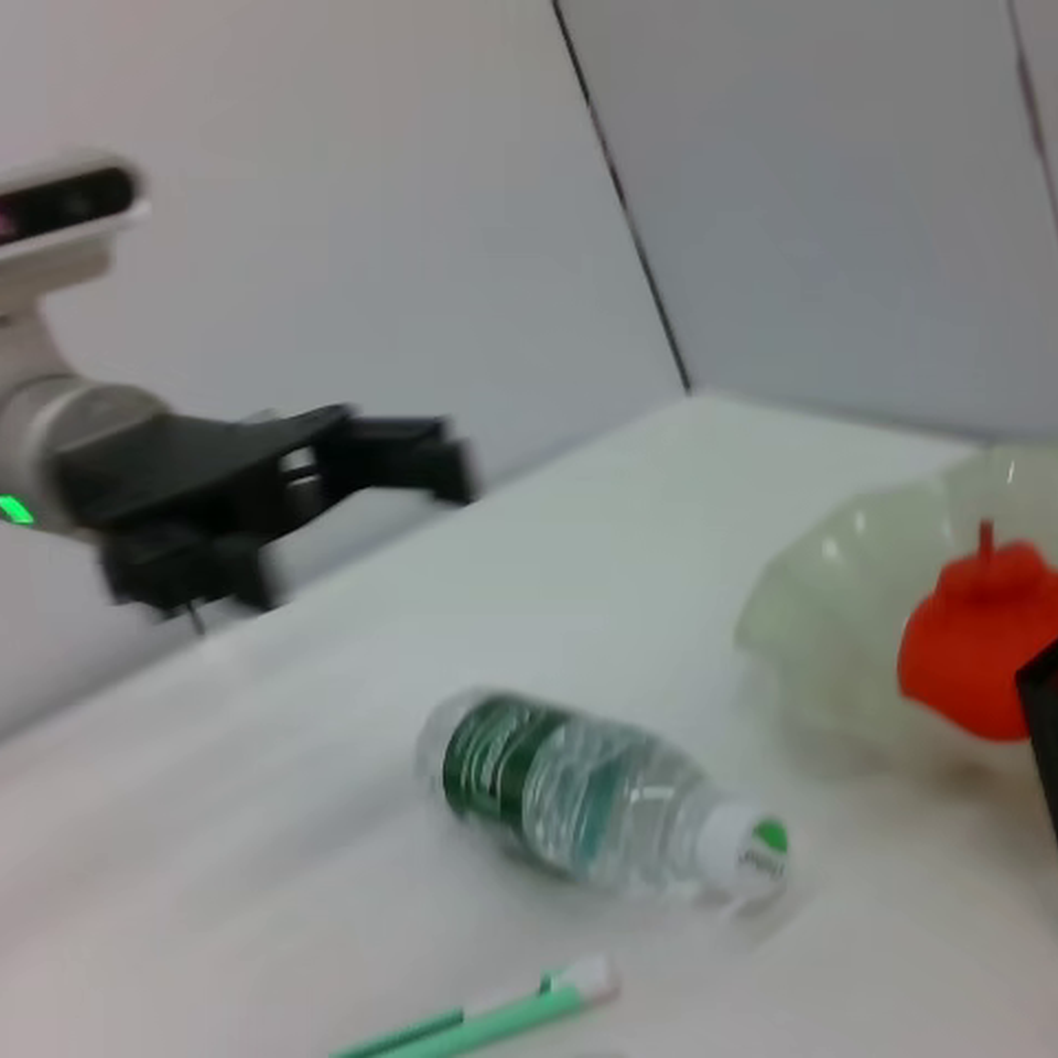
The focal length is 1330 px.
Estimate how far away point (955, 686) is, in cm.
48.7
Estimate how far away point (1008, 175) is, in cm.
66.0
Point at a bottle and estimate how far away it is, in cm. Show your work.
Pixel: (589, 794)
Edges: (581, 880), (625, 725)
Apparent size = √((625 − 581)² + (880 − 725)²) = 161 px
Actual size ≈ 6.0 cm
Distance from the camera = focal length × actual size ÷ apparent size = 1330 × 6.0 ÷ 161 = 49.6 cm
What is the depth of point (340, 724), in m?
0.723
